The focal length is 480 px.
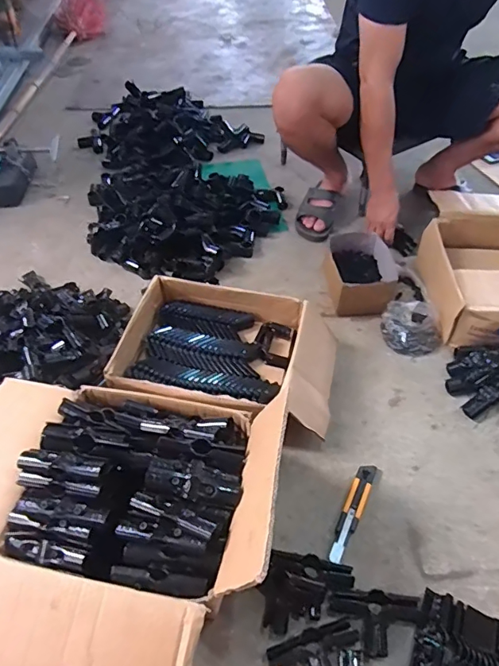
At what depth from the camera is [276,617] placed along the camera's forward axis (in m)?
0.700

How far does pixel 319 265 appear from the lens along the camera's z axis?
118.9cm

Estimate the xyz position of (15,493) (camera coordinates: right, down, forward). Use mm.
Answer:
(-342, 235, 695)

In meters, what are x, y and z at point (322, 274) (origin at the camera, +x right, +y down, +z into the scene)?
(0.182, -0.145, 1.180)

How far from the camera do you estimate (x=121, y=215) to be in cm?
128.5

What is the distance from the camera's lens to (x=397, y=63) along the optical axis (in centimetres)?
107.6

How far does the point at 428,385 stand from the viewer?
98.3 centimetres

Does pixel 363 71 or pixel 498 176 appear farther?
pixel 498 176

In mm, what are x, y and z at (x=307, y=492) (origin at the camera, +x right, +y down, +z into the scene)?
(103, 282, 842)

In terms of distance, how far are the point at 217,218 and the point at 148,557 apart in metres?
0.873

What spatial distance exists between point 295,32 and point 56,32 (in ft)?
3.847

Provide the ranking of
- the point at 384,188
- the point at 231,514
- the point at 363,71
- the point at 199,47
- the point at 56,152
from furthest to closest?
the point at 199,47
the point at 56,152
the point at 384,188
the point at 363,71
the point at 231,514

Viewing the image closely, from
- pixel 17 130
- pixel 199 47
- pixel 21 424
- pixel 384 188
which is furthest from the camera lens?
pixel 199 47

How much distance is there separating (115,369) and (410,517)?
581mm

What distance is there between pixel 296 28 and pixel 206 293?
197.6 centimetres

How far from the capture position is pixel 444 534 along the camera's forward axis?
802 mm

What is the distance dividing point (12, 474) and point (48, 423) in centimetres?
8.8

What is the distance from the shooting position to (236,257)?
1239 millimetres

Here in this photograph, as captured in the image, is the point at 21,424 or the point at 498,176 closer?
the point at 21,424

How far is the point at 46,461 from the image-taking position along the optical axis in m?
0.689

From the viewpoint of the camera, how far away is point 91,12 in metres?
2.261

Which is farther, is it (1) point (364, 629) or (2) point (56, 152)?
(2) point (56, 152)

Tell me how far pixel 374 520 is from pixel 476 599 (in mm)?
181
